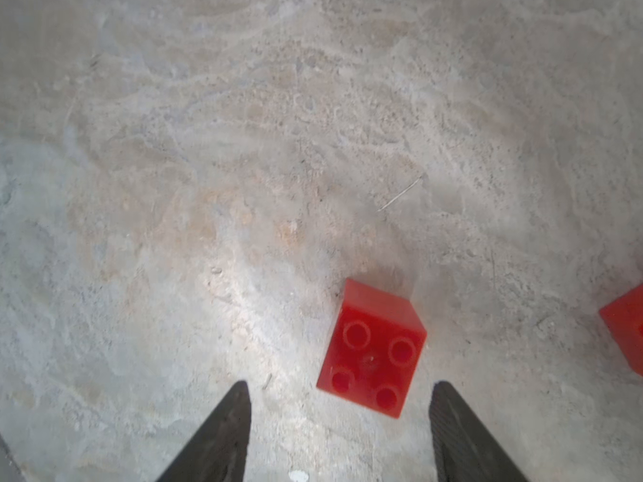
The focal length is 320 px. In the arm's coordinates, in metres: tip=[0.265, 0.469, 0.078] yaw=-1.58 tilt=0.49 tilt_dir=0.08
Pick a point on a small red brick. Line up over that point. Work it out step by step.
Small red brick: pixel (370, 347)
Going straight down, the gripper lands at: (346, 362)
Error right in the picture ≈ 0.009 m
Error up in the picture ≈ 0.005 m
Picture right, in the arm's axes = (cos(yaw), sin(yaw)) = (cos(-1.58), sin(-1.58)) = (-0.009, -1.000)
Picture up, in the arm's axes = (-sin(yaw), cos(yaw)) = (1.000, -0.009)
Move = error right · picture right + error up · picture up = 0.009 · (-0.009, -1.000) + 0.005 · (1.000, -0.009) = (0.005, -0.009) m
New position = tip + move = (0.265, 0.469) + (0.005, -0.009) = (0.270, 0.460) m
Length of the move = √(0.005² + (-0.009)²) = 0.010 m
Lined up before the move (within 0.02 m)? 0.010 < 0.02, so yes
